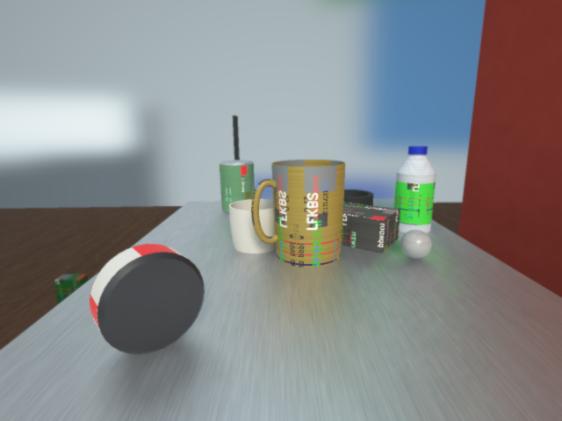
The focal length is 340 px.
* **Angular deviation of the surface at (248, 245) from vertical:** 8°
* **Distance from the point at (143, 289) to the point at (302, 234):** 9 inches
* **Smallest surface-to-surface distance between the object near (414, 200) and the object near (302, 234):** 6 inches
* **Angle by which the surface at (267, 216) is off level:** 90°
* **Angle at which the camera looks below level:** 14°
